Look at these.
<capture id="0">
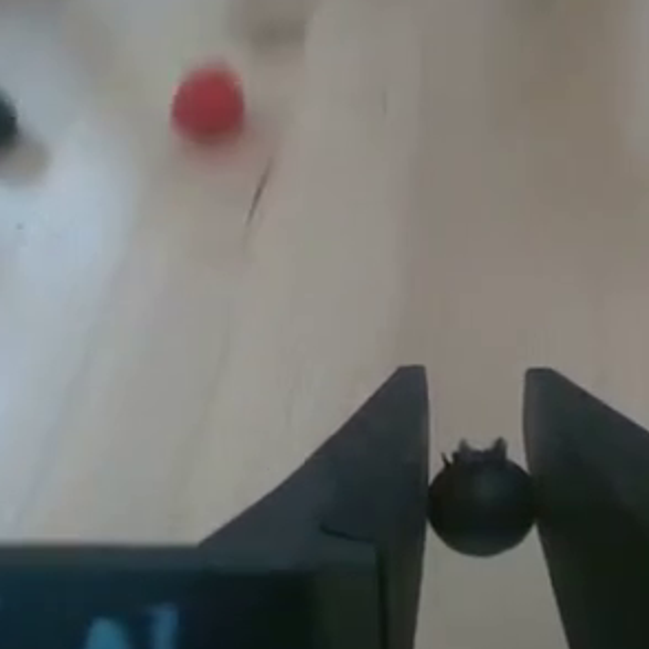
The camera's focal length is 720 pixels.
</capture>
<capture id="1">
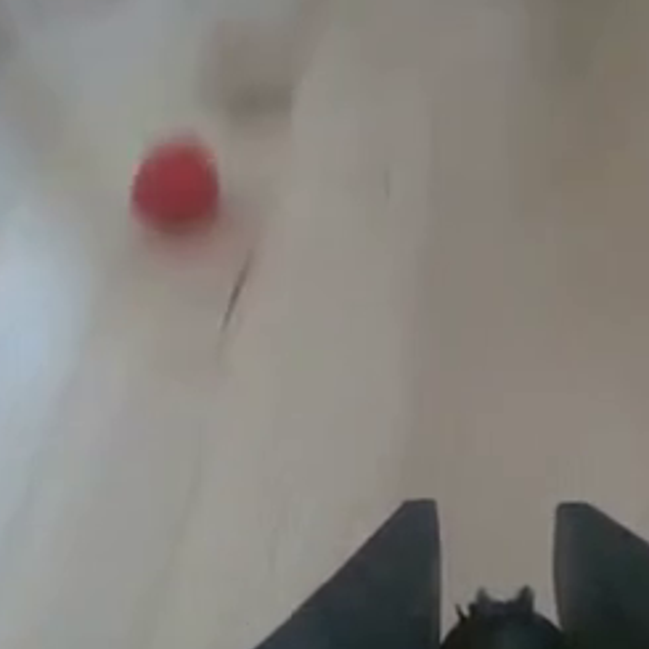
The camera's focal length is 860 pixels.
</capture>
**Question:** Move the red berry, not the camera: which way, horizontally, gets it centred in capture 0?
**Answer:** Right

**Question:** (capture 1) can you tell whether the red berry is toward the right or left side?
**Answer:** Left

